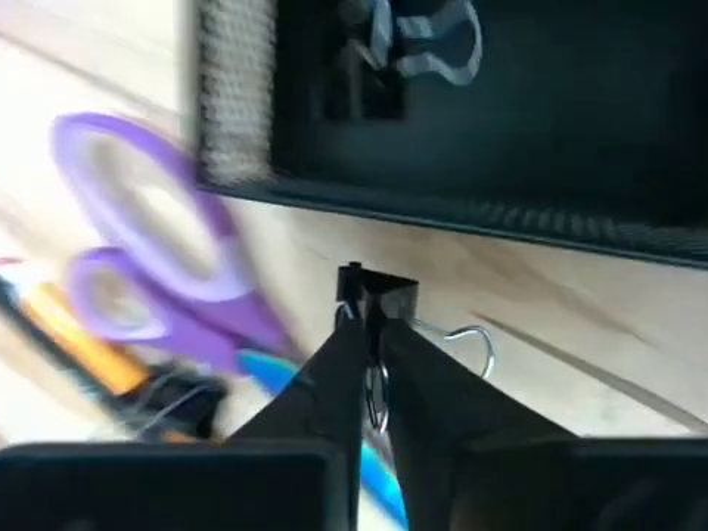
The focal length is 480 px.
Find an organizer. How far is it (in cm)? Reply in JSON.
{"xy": [618, 142], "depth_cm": 9.9}
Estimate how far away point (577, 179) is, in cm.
10.4
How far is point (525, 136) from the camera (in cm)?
10.6
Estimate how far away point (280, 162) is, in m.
0.132
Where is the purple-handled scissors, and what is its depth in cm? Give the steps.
Location: (211, 317)
Opposite edges: (79, 114), (200, 361)
Size in pixels = sqrt((200 - 79)^2 + (361 - 114)^2) = 275 px
Physical size: about 8.9 cm
Depth = focal length * physical size / size in pixels = 480 * 8.9 / 275 = 15.5 cm
